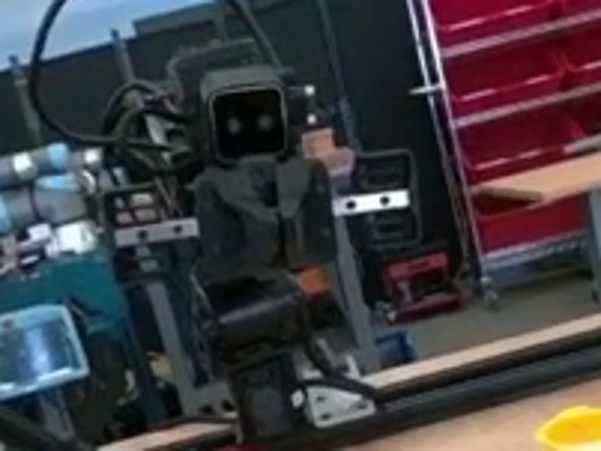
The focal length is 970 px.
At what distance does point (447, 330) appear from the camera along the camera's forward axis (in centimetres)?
390.5

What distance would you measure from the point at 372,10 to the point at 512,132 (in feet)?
2.65

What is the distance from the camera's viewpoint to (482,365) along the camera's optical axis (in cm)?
80.0

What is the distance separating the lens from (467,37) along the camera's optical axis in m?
4.28

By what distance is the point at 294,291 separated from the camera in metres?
0.74

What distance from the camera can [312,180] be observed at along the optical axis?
1.839 ft

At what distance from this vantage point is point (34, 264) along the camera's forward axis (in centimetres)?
275.5

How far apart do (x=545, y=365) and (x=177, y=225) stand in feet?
1.15

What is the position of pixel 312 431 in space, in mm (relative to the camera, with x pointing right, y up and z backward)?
(9, -161, -745)

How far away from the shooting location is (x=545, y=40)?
4306 millimetres

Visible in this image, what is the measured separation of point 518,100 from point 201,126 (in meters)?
3.86

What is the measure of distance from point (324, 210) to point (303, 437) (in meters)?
0.25

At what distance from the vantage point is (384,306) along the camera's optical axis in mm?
4281

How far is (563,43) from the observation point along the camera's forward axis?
430.8cm

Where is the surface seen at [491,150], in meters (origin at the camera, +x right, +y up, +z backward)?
(0.835, 0.314, -4.314)

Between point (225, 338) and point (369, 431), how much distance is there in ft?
0.43

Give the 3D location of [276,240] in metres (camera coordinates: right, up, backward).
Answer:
(-0.013, -0.009, -0.534)
